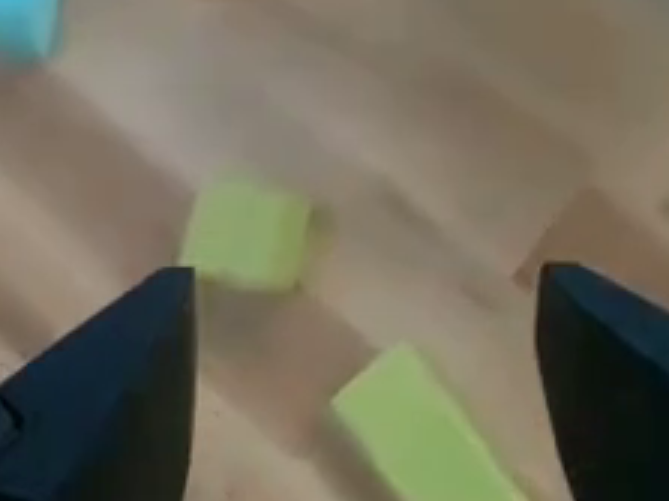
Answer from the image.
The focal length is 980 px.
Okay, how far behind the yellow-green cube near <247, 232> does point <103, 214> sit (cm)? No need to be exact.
5 cm
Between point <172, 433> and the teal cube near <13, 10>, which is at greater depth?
The teal cube near <13, 10>
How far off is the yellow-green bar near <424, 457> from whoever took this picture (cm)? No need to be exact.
30 cm
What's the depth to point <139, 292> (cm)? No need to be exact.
10 cm
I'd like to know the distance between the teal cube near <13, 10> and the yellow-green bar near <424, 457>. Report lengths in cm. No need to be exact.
22 cm
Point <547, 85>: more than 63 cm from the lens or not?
No
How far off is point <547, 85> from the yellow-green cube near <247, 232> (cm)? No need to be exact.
11 cm
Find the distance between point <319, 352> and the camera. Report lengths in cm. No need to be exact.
33 cm
